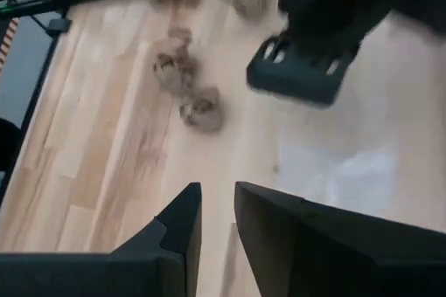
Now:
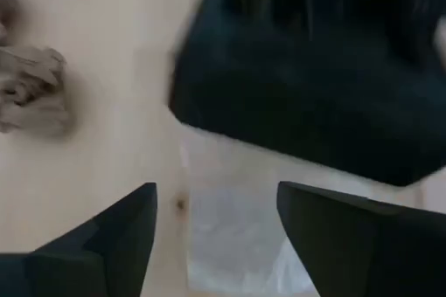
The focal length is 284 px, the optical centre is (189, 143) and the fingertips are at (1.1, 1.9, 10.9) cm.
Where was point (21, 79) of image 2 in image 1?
[200, 101]
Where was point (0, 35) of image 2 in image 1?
[189, 81]
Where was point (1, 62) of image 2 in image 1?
[191, 94]
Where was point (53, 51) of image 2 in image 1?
[215, 86]
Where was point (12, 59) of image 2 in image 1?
[196, 92]
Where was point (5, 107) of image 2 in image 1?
[193, 114]
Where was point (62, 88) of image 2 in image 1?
[217, 106]
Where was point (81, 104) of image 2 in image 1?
[226, 114]
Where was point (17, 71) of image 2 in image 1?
[198, 98]
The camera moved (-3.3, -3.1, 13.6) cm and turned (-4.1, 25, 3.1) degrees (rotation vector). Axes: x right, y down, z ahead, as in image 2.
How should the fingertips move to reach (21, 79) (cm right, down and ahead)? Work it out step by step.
Match in image 1: (200, 101)
Lens distortion: too large to triangulate
Estimated depth ≈ 16.1 cm
Right of the camera = (x - centre x) * depth / focal length = (21 - 189) * 16.1 / 284 = -9.5 cm
Down from the camera = (y - centre y) * depth / focal length = (79 - 143) * 16.1 / 284 = -3.6 cm
From the fingertips = (right, down, depth) - fingertips = (-9.5, -3.6, 16.1) - (1.1, 1.9, 10.9) = (-10.6, -5.5, 5.2) cm
If I closed now, would that point be between the fingertips? no
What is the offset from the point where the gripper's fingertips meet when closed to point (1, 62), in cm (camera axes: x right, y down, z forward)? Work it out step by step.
Match in image 1: (191, 94)
Lens distortion: too large to triangulate
Estimated depth ≈ 17.8 cm
Right of the camera ≈ -12.0 cm
Down from the camera ≈ -5.2 cm
From the fingertips = (right, down, depth) - fingertips = (-12.0, -5.2, 17.8) - (1.1, 1.9, 10.9) = (-13.1, -7.1, 6.9) cm
If I closed now, would that point be between the fingertips? no
